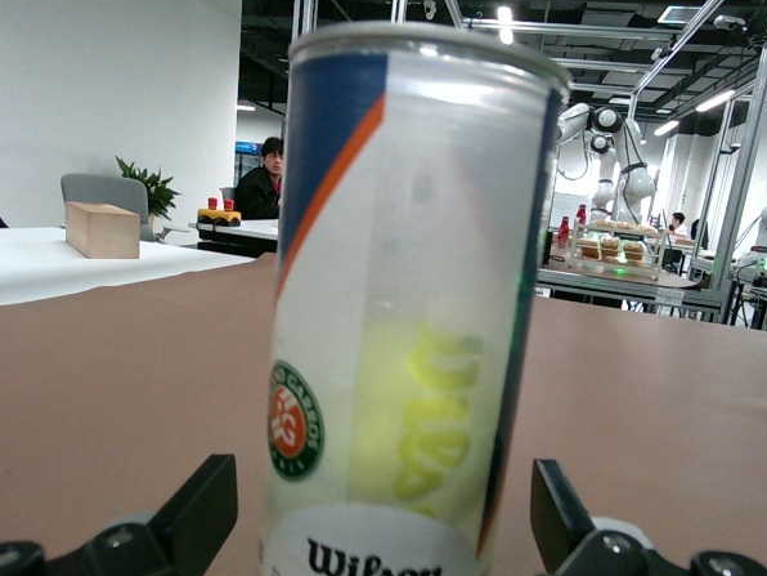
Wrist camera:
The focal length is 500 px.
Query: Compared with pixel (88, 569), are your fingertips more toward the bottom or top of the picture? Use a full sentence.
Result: The fingertips are closer to the top edge than pixel (88, 569).
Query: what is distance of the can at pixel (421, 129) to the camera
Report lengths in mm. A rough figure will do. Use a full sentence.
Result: The camera sees the can at pixel (421, 129) at a depth of 95 millimetres.
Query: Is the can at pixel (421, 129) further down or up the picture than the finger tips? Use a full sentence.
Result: In the picture, the can at pixel (421, 129) appears further up.
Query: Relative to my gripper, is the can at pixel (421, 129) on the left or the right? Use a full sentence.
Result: The side of the gripper that the can at pixel (421, 129) is on is the right.
